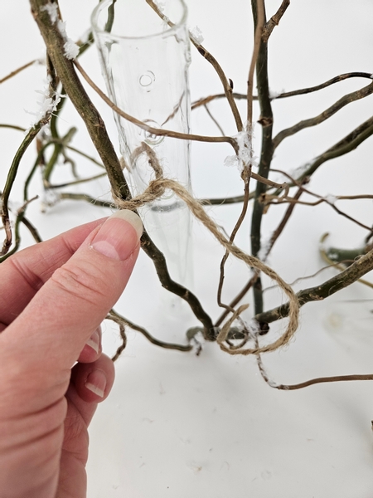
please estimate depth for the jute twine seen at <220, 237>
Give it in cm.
About 25.3 centimetres.
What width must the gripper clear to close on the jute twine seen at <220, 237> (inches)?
0.1 inches, roughly.
